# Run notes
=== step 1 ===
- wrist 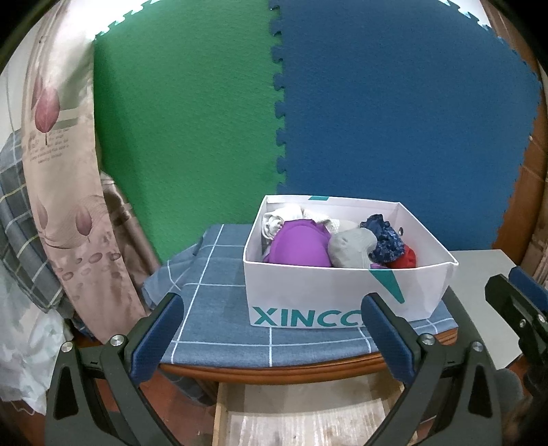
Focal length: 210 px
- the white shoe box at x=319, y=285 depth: 22.2 centimeters
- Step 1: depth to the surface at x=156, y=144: 51.1 centimeters
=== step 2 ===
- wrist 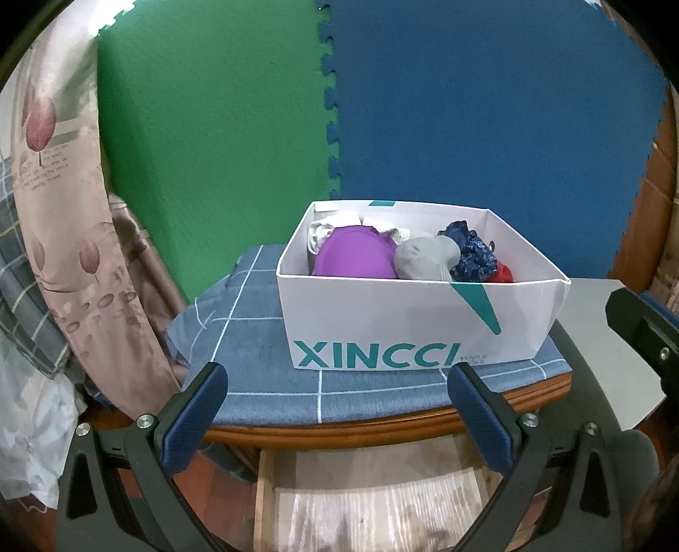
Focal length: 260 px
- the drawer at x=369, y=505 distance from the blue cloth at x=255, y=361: 28.6 centimeters
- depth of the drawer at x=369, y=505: 29.2 centimeters
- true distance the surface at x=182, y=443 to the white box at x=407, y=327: 19.1 centimeters
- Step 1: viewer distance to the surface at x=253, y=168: 53.5 centimeters
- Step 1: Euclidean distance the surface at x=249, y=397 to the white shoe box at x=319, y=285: 32.6 centimeters
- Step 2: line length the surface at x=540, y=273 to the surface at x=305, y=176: 45.3 centimeters
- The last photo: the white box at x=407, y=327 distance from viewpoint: 21.8 centimeters
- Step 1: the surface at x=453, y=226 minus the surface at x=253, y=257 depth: 27.0 centimeters
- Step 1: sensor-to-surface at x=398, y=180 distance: 50.3 centimeters
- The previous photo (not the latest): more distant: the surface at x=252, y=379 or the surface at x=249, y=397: the surface at x=249, y=397
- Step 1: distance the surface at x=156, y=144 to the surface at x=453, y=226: 100.6 centimeters
